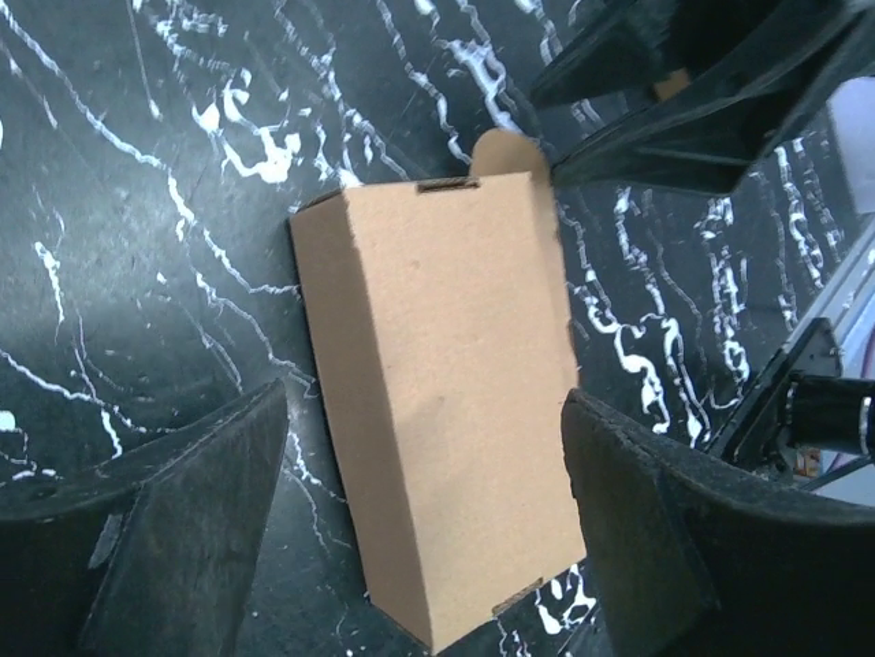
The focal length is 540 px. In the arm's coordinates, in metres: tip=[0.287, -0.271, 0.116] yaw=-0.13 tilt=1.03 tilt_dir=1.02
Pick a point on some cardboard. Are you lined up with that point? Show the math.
Cardboard: pixel (432, 281)
Going straight down, the gripper lands at: (296, 381)
Offset right in the picture: about 0.032 m
Offset up in the picture: about 0.040 m
Picture right, in the arm's axes = (cos(yaw), sin(yaw)) = (cos(-0.13), sin(-0.13)) = (0.992, -0.130)
Picture up, in the arm's axes = (-sin(yaw), cos(yaw)) = (0.130, 0.992)
Move = offset right * picture right + offset up * picture up = 0.032 * (0.992, -0.130) + 0.040 * (0.130, 0.992) = (0.037, 0.036) m
Goal = tip + move = (0.287, -0.271) + (0.037, 0.036) = (0.324, -0.235) m
Length of the move = sqrt(0.037^2 + 0.036^2) = 0.052 m
Lined up (within 0.02 m)? 0.052 >= 0.02, so no
